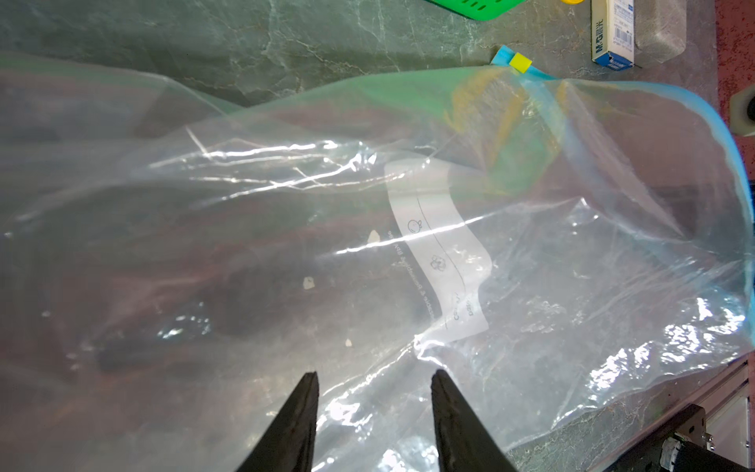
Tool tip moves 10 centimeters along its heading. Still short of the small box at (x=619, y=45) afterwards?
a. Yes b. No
a
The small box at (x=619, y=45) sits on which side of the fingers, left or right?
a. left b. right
b
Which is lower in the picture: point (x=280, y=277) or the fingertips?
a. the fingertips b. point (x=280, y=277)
a
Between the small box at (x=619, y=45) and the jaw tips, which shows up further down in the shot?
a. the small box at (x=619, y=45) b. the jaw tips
b
